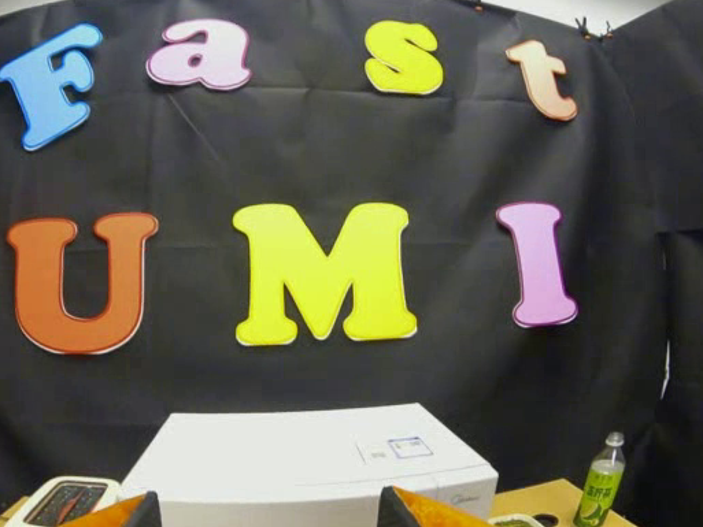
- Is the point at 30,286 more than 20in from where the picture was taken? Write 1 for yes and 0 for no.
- 1
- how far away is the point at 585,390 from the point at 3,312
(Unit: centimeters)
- About 120.1cm, straight-line.
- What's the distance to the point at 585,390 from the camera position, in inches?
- It's 33.2in away.
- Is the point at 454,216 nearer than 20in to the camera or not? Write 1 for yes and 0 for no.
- 0
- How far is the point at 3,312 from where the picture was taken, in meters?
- Around 0.602m.
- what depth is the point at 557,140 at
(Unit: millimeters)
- It's about 910mm away.
